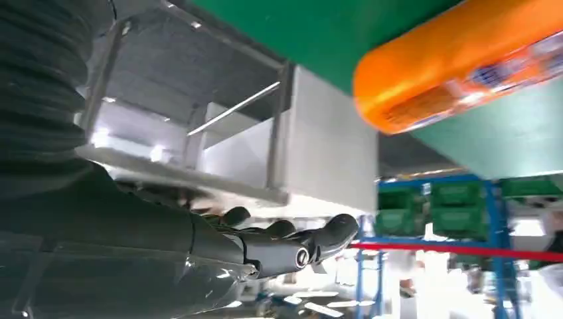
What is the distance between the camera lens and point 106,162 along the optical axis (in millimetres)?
757
